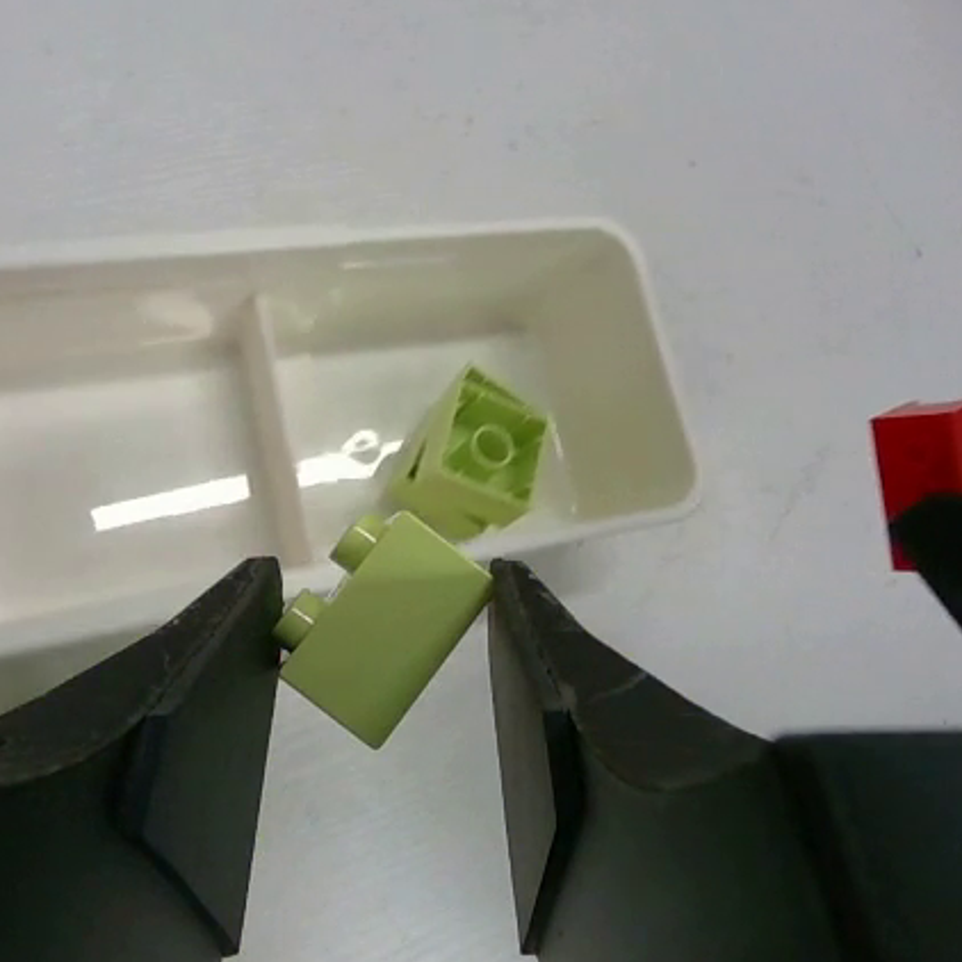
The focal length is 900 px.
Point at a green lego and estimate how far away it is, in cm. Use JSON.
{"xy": [365, 646], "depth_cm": 13.5}
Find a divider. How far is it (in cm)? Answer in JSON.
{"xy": [258, 338], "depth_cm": 26.2}
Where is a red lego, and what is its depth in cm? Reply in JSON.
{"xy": [933, 447], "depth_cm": 16.8}
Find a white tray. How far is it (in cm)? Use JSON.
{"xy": [133, 413], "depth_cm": 27.4}
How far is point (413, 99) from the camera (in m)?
0.34
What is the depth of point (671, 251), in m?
0.36
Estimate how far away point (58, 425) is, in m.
0.27
